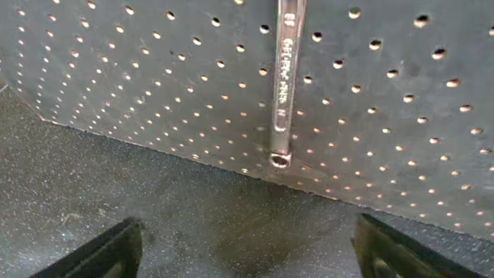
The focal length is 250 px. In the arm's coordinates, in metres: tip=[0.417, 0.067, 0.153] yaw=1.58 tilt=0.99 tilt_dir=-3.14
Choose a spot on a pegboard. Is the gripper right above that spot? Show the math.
Pegboard: at (116, 85)
Spot straight below the gripper: (248, 261)
Gap right in the picture ~ -0.110 m
Gap up in the picture ~ 0.118 m
Picture right, in the arm's axes = (cos(yaw), sin(yaw)) = (cos(1.58), sin(1.58)) = (-0.009, 1.000)
Picture up, in the arm's axes = (-sin(yaw), cos(yaw)) = (-1.000, -0.009)
Move = gap right * picture right + gap up * picture up = -0.110 * (-0.009, 1.000) + 0.118 * (-1.000, -0.009) = (-0.117, -0.111) m
New position = tip + move = (0.417, 0.067) + (-0.117, -0.111) = (0.300, -0.044) m
Distance to move = sqrt((-0.117)**2 + (-0.111)**2) = 0.161 m
Lined up (within 0.02 m)? 0.161 >= 0.02, so no
